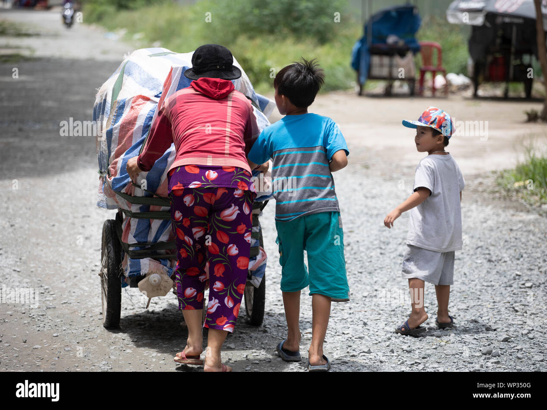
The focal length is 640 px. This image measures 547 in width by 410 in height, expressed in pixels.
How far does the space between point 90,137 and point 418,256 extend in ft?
25.8

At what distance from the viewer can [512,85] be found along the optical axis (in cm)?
1694

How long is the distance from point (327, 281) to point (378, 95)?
45.7 ft

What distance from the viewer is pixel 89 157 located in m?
9.19

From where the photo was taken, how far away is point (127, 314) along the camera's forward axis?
4.32 m

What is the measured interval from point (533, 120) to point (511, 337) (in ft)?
30.2

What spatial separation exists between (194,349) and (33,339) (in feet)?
3.84

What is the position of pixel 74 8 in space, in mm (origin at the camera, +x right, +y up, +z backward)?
(-14069, 13902, -45339)

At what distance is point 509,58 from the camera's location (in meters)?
15.6

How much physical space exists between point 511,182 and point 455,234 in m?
4.23

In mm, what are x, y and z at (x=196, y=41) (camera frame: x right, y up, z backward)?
(-2628, 5554, -21780)

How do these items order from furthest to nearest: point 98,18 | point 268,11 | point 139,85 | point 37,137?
1. point 98,18
2. point 268,11
3. point 37,137
4. point 139,85

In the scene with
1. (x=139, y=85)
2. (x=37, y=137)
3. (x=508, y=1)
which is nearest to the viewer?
(x=139, y=85)

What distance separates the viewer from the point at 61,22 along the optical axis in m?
39.8

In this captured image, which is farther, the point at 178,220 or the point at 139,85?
the point at 139,85

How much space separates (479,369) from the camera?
11.2 ft

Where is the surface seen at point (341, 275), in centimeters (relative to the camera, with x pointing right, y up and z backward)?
(36, -37, -333)

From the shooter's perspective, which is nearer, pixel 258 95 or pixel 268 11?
pixel 258 95

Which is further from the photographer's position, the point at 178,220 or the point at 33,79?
the point at 33,79

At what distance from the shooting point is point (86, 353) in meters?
3.63

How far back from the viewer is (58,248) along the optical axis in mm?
5566

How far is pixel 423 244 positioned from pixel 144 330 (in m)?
1.82

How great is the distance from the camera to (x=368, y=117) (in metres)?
13.0
